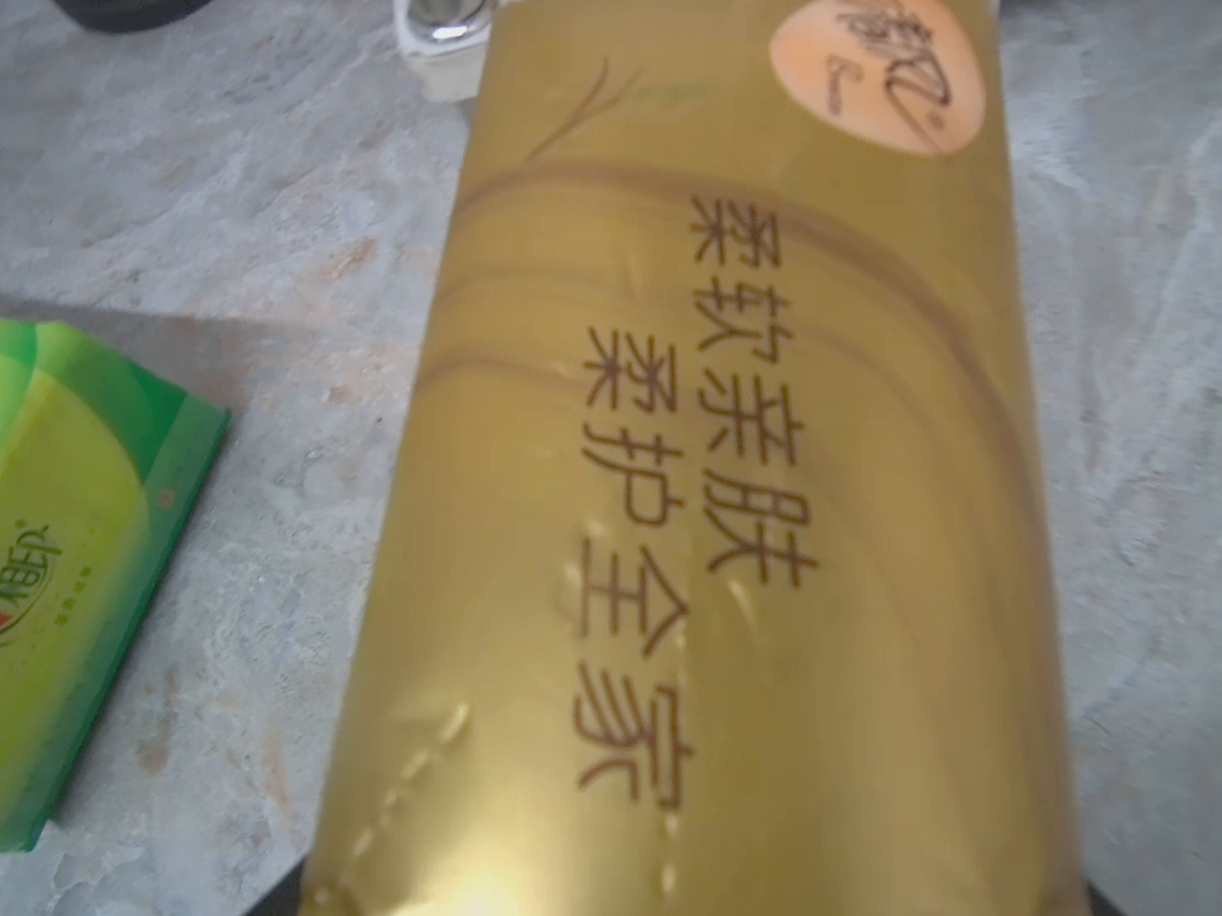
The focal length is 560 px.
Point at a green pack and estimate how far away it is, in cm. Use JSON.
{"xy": [59, 449], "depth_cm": 16.2}
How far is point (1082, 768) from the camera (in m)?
0.158
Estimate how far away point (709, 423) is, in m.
0.063
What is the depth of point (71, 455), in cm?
16.5
